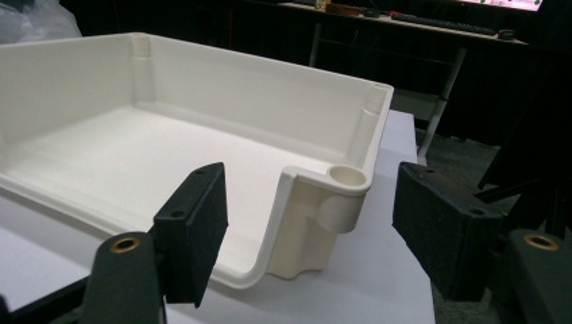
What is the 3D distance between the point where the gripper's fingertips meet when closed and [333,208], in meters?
0.019

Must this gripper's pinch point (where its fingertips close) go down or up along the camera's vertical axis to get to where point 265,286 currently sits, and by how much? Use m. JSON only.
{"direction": "down", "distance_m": 0.063}

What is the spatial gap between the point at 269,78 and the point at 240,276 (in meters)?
0.222

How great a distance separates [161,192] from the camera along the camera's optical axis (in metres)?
0.225

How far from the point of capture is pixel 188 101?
1.165 feet

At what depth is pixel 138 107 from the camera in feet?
1.161

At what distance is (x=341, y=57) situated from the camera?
192.9 cm

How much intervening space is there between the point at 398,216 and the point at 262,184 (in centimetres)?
16.8

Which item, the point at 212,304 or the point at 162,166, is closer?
the point at 212,304

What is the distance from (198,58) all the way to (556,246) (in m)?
0.335

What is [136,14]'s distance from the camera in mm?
2017

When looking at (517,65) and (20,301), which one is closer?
(20,301)

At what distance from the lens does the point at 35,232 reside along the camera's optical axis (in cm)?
18.0

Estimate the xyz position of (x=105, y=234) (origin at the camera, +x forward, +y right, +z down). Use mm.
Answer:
(186, -114, 46)

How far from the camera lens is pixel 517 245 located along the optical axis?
0.062 metres

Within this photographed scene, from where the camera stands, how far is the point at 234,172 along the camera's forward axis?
10.35 inches

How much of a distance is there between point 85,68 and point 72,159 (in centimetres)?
10.5

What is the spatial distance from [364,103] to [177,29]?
208.8 cm

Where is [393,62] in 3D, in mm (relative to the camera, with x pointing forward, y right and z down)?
(1839, 683, -631)

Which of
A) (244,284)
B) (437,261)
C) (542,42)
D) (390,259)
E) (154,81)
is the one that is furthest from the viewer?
(542,42)

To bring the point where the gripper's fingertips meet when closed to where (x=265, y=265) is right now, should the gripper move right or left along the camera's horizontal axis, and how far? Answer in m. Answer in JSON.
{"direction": "left", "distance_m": 0.018}

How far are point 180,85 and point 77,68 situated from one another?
101mm

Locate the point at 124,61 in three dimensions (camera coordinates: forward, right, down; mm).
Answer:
(332, -183, -116)

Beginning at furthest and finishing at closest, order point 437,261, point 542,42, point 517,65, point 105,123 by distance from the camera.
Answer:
point 517,65 > point 542,42 > point 105,123 > point 437,261

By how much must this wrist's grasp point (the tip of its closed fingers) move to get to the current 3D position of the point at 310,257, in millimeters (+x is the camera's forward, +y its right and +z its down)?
(53, 6, 45)

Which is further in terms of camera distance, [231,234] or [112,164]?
[112,164]

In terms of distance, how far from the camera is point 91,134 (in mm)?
284
